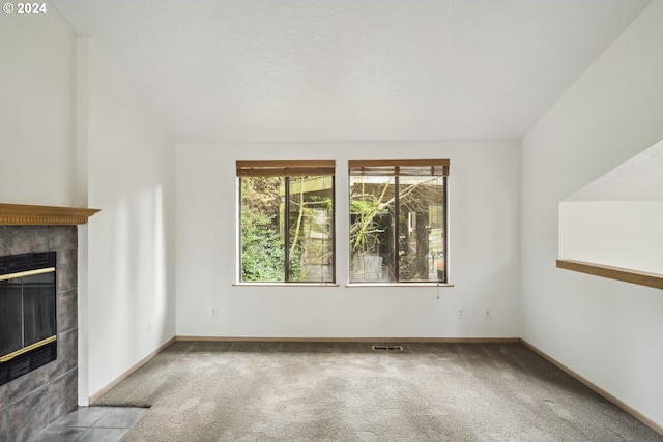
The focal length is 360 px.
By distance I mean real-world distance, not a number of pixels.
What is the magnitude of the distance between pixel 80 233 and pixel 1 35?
1322 mm

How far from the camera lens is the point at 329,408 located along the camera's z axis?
262 centimetres

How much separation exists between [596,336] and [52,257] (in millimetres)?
4149

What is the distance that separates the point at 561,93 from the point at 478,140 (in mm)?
1003

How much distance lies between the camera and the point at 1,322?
211cm

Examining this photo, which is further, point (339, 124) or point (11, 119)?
point (339, 124)

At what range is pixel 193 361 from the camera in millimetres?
3529

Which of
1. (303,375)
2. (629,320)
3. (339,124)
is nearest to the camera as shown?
(629,320)

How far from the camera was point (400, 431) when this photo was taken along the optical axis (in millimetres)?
2340

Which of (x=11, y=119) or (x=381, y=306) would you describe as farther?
(x=381, y=306)

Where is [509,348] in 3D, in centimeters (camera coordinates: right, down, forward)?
(194, 139, 389)

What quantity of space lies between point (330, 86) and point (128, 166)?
1964 millimetres

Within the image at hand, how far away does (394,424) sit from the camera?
7.92ft

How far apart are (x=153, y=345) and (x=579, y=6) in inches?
180

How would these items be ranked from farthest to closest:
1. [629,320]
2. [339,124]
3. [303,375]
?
[339,124] > [303,375] > [629,320]

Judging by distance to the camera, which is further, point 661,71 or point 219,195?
point 219,195

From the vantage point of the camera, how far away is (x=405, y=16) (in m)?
2.43

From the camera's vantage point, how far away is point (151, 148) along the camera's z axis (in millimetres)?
3646

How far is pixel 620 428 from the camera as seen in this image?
93.2 inches

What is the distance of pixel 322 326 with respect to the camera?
13.6 feet

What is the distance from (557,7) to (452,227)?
2.32 metres

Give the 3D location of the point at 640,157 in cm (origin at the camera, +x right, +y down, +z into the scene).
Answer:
(207, -42, 239)

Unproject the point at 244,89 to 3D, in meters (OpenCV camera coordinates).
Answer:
(-0.78, -1.19, 3.23)
